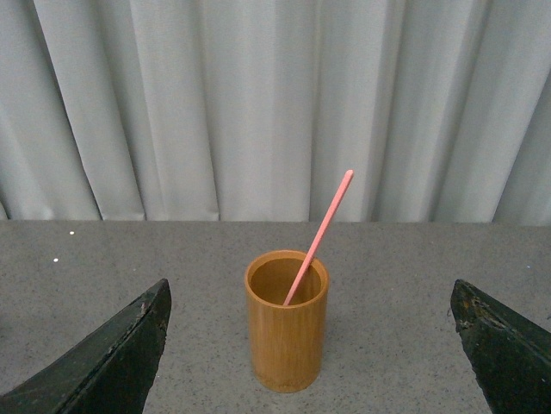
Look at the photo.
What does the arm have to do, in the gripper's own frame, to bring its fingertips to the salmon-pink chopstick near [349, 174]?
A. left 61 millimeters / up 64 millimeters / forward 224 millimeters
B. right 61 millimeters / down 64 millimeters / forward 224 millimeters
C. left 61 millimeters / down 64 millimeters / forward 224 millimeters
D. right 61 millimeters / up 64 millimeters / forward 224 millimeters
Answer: B
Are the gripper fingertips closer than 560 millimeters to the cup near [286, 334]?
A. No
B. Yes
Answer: B
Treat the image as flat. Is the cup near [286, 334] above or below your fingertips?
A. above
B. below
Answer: B
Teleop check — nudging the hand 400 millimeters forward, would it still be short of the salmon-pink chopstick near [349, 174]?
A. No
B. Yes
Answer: A
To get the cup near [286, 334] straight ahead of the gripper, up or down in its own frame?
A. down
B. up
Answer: A
